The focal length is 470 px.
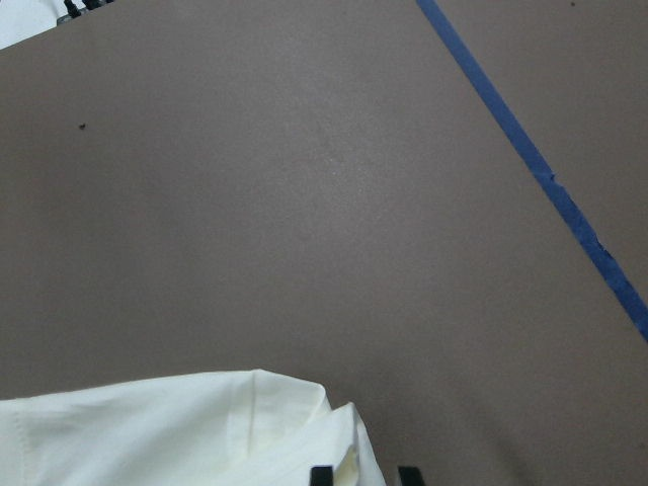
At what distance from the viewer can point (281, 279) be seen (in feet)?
0.77

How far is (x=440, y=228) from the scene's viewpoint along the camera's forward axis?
23.9cm

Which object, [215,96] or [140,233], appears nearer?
[140,233]

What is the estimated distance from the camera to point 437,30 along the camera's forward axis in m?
0.28

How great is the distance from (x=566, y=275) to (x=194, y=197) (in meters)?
0.19

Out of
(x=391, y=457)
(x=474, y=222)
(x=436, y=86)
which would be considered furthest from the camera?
(x=436, y=86)

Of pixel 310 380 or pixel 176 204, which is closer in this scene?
pixel 310 380

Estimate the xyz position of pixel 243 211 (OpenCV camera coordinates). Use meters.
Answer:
(-0.043, -0.016, 0.248)

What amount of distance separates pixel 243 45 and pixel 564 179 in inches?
7.78

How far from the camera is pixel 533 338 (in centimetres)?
21.9

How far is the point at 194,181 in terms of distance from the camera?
255 mm

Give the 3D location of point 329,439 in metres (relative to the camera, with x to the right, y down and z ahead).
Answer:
(0.002, 0.079, 0.187)

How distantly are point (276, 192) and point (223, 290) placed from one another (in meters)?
0.06

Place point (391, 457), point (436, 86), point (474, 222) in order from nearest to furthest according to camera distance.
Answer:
point (391, 457) → point (474, 222) → point (436, 86)

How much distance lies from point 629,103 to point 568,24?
60 millimetres

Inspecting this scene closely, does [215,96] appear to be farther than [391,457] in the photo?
Yes

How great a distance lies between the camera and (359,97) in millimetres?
266

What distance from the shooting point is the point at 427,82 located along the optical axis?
0.27 meters

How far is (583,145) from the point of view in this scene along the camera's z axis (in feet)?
0.81

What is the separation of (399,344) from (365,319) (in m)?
0.02

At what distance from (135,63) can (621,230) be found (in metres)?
0.28

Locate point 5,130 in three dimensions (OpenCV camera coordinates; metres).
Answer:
(-0.187, -0.065, 0.272)

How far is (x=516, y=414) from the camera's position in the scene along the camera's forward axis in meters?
0.21
